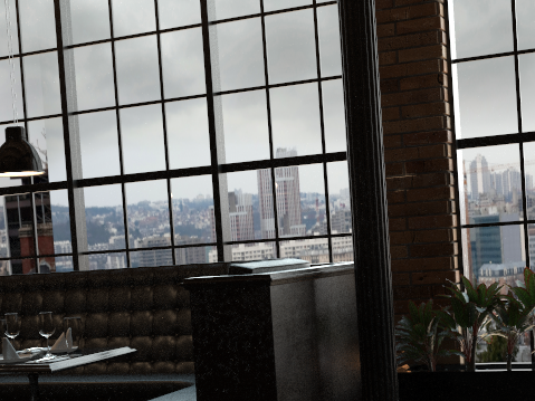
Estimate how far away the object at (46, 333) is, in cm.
552.3
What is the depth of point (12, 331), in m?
5.610
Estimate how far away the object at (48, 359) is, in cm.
527.5
